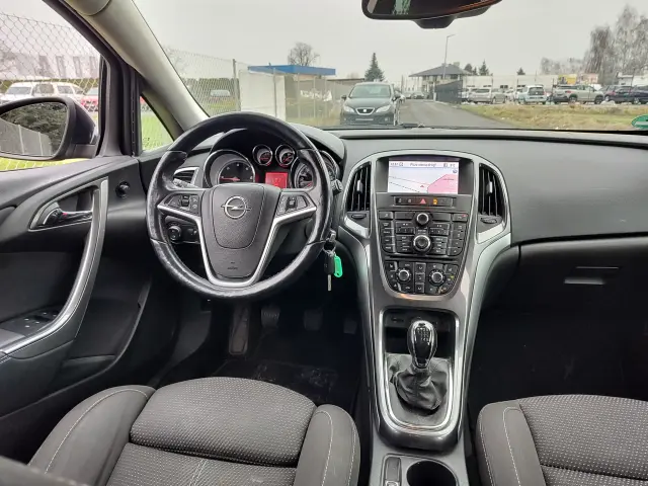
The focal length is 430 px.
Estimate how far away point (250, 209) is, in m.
0.825
